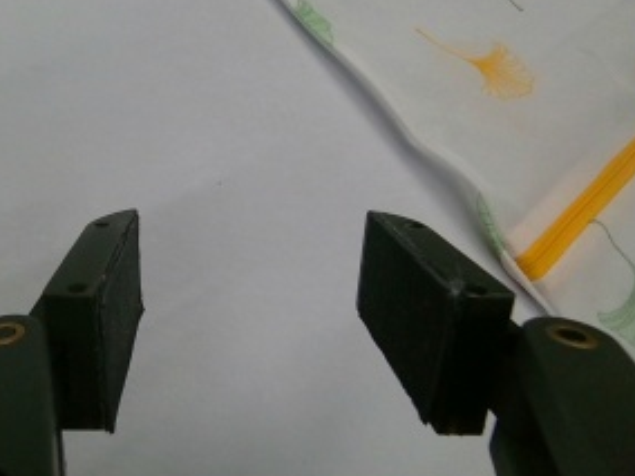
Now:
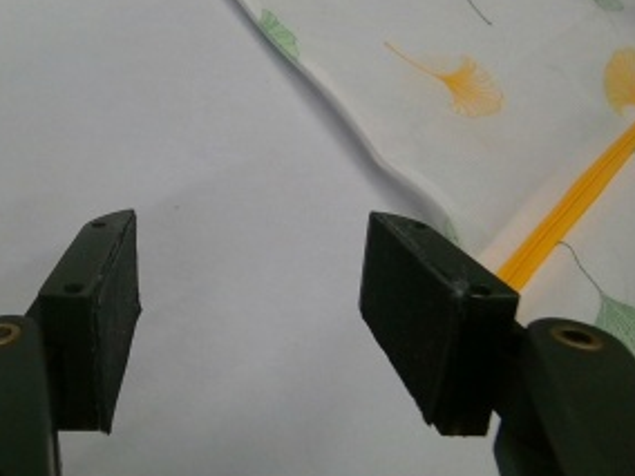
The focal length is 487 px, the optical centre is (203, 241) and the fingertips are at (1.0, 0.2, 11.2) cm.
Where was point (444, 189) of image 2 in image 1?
[477, 168]
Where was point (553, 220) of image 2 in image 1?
[586, 199]
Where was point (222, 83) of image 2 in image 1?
[258, 69]
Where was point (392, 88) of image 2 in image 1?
[424, 72]
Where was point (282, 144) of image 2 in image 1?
[316, 126]
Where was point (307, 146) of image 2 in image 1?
[341, 128]
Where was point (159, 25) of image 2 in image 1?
[198, 15]
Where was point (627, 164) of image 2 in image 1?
out of view
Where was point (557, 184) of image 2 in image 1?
[590, 164]
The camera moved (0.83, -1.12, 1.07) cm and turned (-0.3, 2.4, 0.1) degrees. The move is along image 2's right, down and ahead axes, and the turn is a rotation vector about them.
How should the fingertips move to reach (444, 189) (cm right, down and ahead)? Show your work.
In image 1: (477, 168)
Lens distortion: small
Corrected for the turn = (477, 168) rotated by (0.3, -2.4, -0.1) degrees = (451, 167)
Shift in y = 167 - 189 = -22 px
Pixels from centre = 167 - 241 = -74 px
Depth = (focal length · move down - pixels from centre · move ahead) / shift = (487 · (-1.12) - (-74) · 1.07) / (-22) = (-545.44 - (-79.18)) / (-22) = -466.26 / (-22) = 21.2 cm
Right of the camera = (x - centre x) · depth / focal length = (444 - 203) · 21.2 / 487 = 10.5 cm
Down from the camera = (y - centre y) · depth / focal length = (189 - 241) · 21.2 / 487 = -2.3 cm
From the fingertips = (right, down, depth) - fingertips = (10.5, -2.3, 21.2) - (1.0, 0.2, 11.2) = (9.5, -2.5, 10.0) cm
Would the fingertips close on that exact spot? no
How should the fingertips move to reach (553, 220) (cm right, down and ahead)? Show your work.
In image 1: (586, 199)
Lens distortion: small
Corrected for the turn = (586, 199) rotated by (0.3, -2.4, -0.1) degrees = (554, 197)
Shift in y = 197 - 220 = -23 px
Pixels from centre = 197 - 241 = -44 px
Depth = (focal length · move down - pixels from centre · move ahead) / shift = (487 · (-1.12) - (-44) · 1.07) / (-23) = (-545.44 - (-47.08)) / (-23) = -498.36 / (-23) = 21.7 cm
Right of the camera ≈ 15.8 cm
Down from the camera ≈ -1.0 cm
From the fingertips = (right, down, depth) - fingertips = (15.8, -1.0, 21.7) - (1.0, 0.2, 11.2) = (14.8, -1.2, 10.5) cm
Would the fingertips close on that exact spot? no
